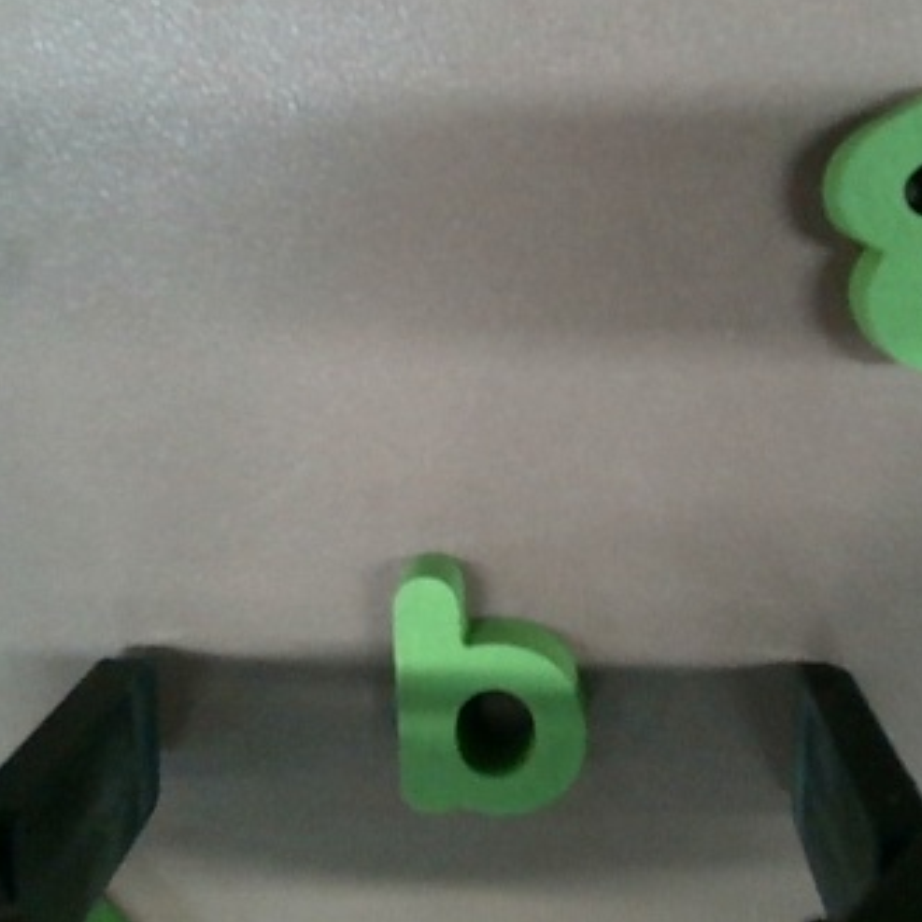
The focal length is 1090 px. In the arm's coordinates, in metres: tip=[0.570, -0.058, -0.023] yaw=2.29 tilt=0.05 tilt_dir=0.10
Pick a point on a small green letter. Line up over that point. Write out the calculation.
Small green letter: at (469, 673)
Spot straight below the gripper: (475, 719)
Gap right in the image ≈ 0.002 m
Gap up in the image ≈ 0.019 m
Image right, in the arm's axes = (cos(yaw), sin(yaw)) = (cos(2.29), sin(2.29)) = (-0.659, 0.752)
Image up, in the arm's axes = (-sin(yaw), cos(yaw)) = (-0.752, -0.659)
Move = gap right × image right + gap up × image up = 0.002 × (-0.659, 0.752) + 0.019 × (-0.752, -0.659) = (-0.016, -0.011) m
Goal = tip + move = (0.570, -0.058) + (-0.016, -0.011) = (0.554, -0.069) m
Distance to move = √((-0.016)² + (-0.011)²) = 0.019 m
Lined up to begin with (within 0.02 m)? 0.019 < 0.02, so yes
